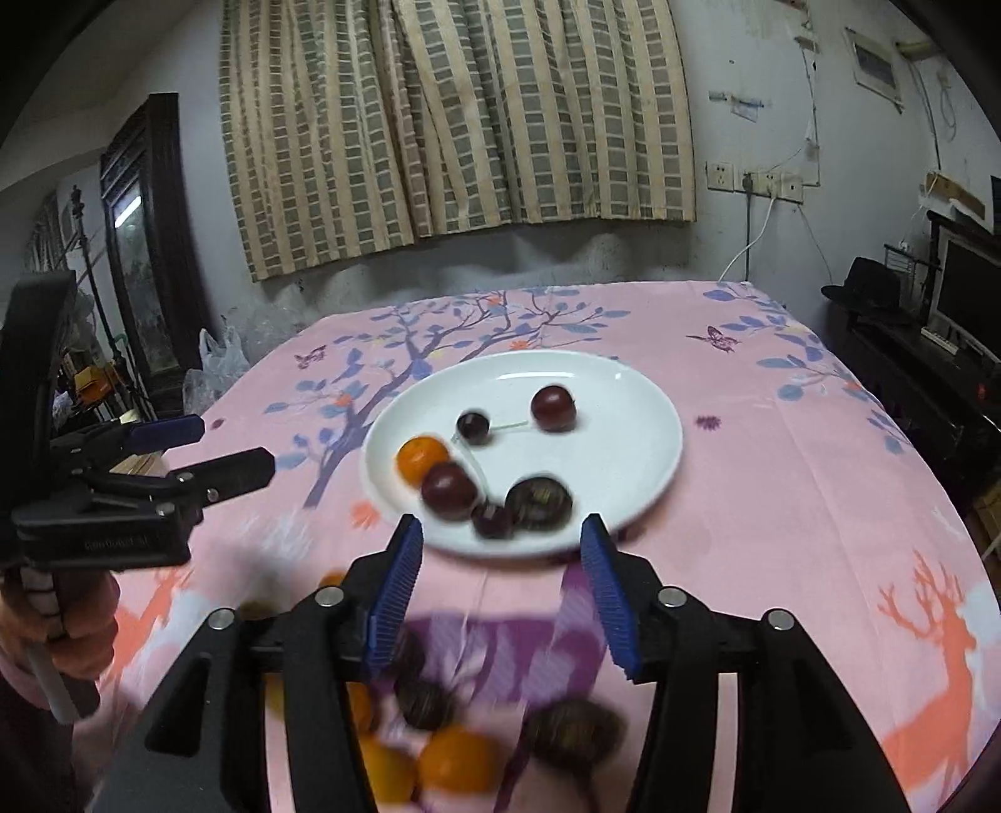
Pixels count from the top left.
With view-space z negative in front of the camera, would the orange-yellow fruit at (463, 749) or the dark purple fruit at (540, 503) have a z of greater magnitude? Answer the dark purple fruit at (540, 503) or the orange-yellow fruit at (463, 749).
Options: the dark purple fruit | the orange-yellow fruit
the dark purple fruit
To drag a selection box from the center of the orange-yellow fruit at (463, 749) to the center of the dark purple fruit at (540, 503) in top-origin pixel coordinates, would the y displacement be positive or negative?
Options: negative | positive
negative
